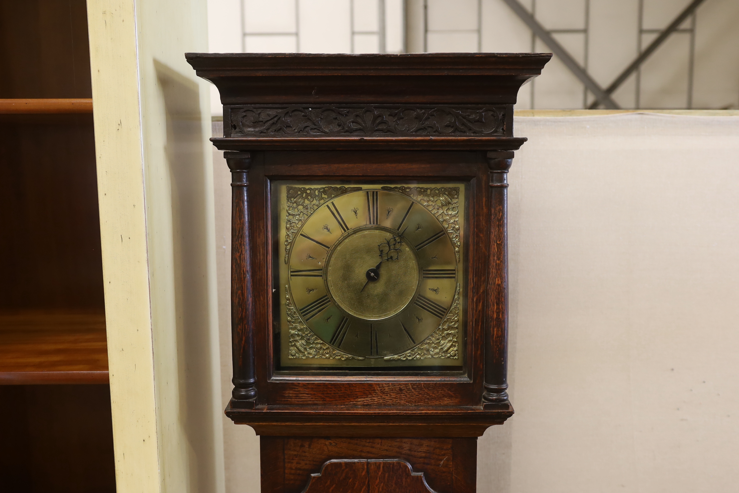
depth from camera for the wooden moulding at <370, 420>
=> It's roughly 85.0 cm from the lens.
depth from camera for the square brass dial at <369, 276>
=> It's roughly 84.7 cm from the lens.
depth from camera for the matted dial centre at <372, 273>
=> It's roughly 84.6 cm from the lens.
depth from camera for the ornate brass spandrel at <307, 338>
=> It's roughly 86.3 cm from the lens.
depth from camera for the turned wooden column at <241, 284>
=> It's roughly 83.3 cm from the lens.
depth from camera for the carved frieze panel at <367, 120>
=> It's roughly 81.5 cm from the lens.
